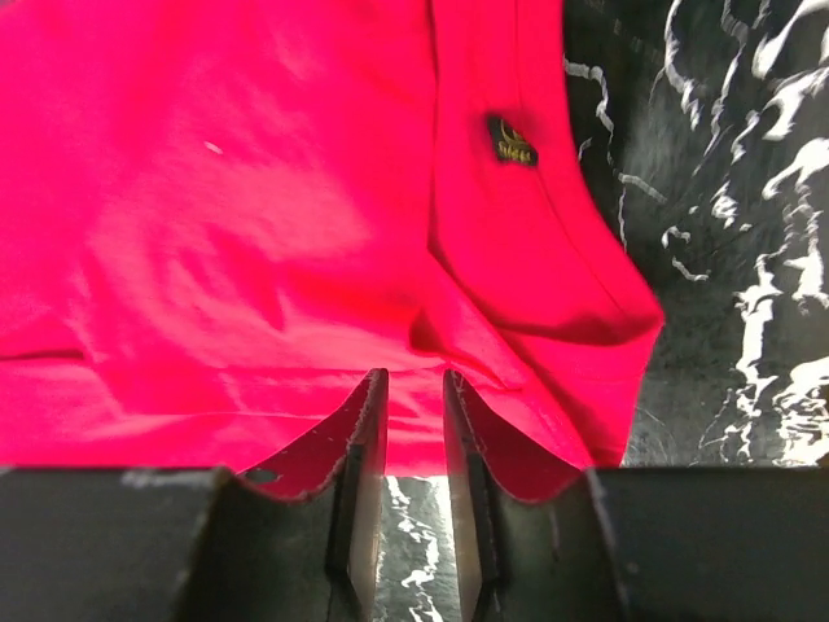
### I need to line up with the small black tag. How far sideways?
right 3.1cm

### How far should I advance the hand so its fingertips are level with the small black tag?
6.2cm

